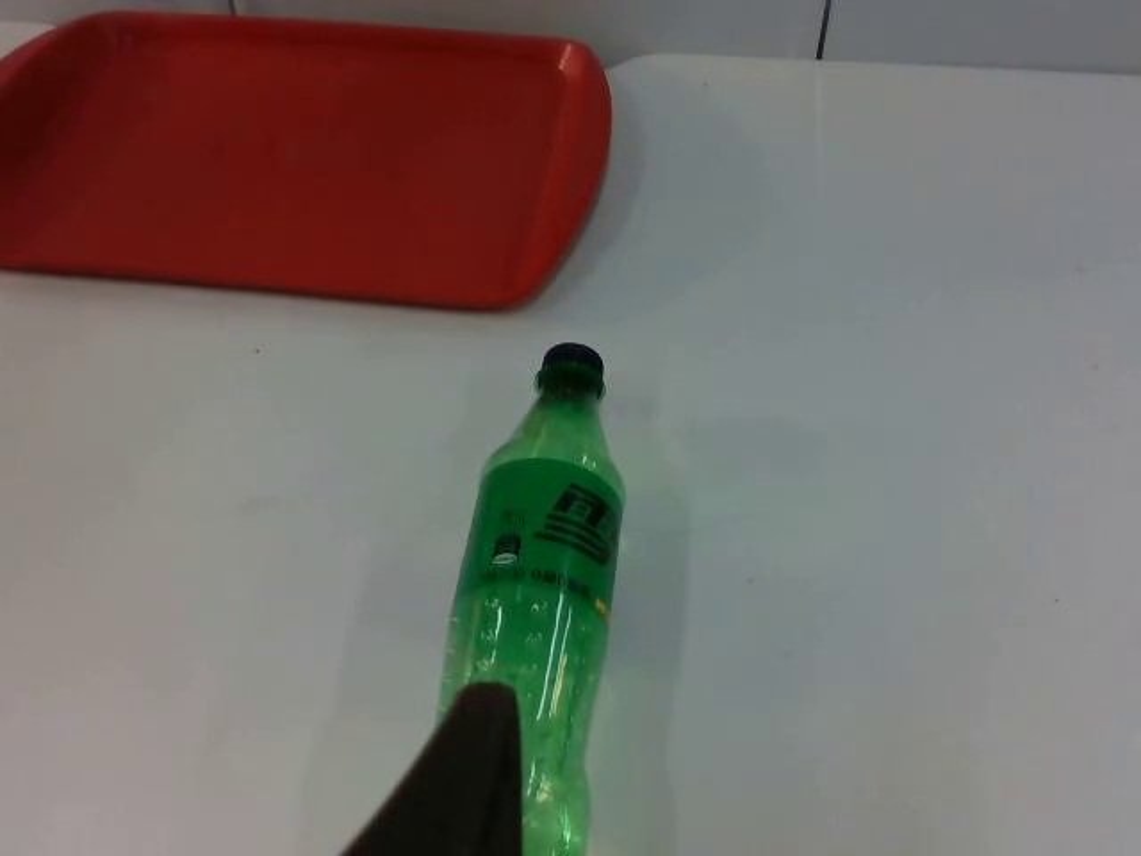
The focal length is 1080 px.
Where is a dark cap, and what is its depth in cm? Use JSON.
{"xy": [571, 370], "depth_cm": 48.3}
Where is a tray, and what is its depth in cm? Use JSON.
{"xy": [305, 161], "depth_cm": 65.2}
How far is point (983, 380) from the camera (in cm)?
53.4
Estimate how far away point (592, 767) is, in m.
0.408
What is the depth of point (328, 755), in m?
0.413
